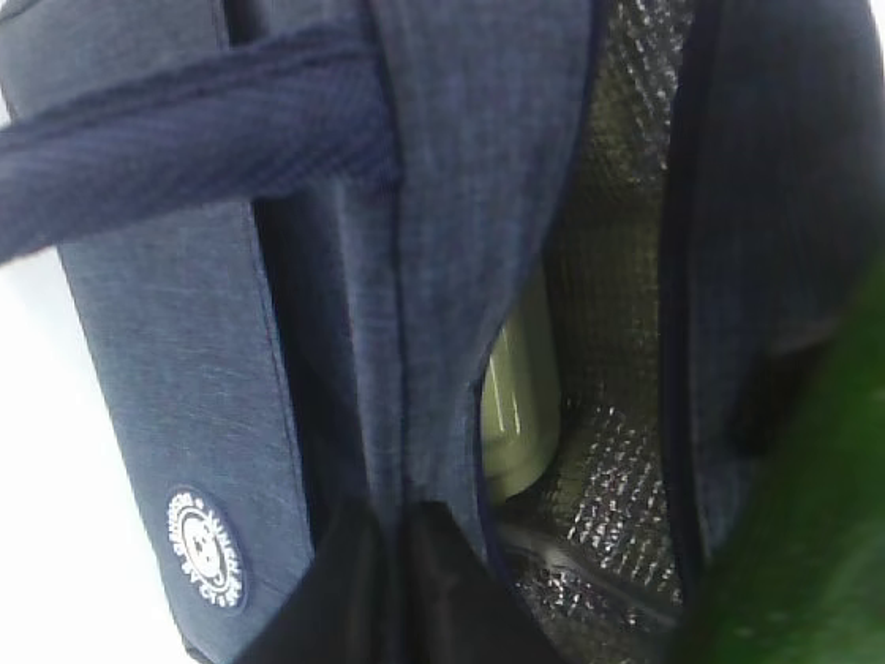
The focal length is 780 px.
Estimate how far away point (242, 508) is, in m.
0.203
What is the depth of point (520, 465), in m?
0.272
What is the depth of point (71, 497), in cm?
27.6
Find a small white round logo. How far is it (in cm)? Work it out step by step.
Position in the image: (206, 549)
Edges: (179, 490), (232, 607)
Apparent size = √((232 − 179)² + (607 − 490)²) = 128 px
Actual size ≈ 3.7 cm
Depth = focal length × actual size / apparent size = 780 × 3.7 / 128 = 22.5 cm
